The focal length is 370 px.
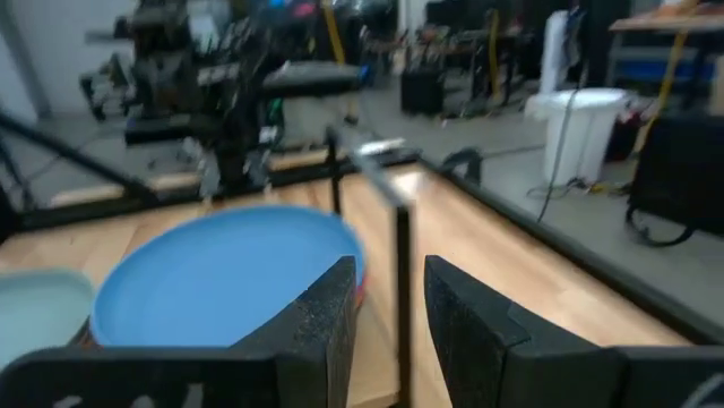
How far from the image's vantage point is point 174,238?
32.1cm

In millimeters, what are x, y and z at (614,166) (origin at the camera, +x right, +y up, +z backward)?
(1879, 298, -2686)

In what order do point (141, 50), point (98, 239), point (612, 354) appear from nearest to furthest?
1. point (612, 354)
2. point (141, 50)
3. point (98, 239)

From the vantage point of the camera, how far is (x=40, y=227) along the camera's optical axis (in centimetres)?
59.4

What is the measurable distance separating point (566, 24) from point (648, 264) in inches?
109.98

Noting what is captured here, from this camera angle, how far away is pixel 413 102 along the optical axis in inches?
156.44

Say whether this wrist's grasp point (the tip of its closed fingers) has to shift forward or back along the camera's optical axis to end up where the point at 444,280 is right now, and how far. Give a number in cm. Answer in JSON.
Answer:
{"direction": "back", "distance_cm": 2.1}

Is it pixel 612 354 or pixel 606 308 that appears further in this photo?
pixel 606 308

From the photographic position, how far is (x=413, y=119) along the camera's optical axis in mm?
4088

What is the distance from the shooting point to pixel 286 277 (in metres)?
0.321

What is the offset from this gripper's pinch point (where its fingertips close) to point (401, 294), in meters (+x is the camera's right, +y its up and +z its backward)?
(0.012, -0.029, -0.093)

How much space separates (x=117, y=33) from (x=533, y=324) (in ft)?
1.803

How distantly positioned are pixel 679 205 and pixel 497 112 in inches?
100.64

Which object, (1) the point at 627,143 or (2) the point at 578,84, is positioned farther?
(2) the point at 578,84

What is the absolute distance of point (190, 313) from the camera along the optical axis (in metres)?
0.277

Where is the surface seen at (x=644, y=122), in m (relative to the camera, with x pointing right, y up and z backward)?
(1.989, 0.584, -2.545)

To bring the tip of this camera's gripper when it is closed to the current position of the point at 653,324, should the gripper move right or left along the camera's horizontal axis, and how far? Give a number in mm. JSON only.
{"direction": "right", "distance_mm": 262}

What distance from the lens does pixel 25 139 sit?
54.2 cm

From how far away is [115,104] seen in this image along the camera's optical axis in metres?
0.438

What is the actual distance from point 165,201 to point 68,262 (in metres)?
0.177

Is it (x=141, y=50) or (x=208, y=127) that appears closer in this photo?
(x=141, y=50)

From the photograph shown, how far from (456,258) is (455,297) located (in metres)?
0.386

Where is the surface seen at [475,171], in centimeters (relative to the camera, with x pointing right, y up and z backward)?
(21.9, 6.6, -69.7)

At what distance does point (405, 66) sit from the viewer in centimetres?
427.8

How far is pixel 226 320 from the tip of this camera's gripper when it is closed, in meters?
0.209

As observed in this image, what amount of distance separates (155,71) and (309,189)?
0.322 m

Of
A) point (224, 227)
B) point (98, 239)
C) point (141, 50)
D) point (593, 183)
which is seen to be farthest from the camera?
point (593, 183)
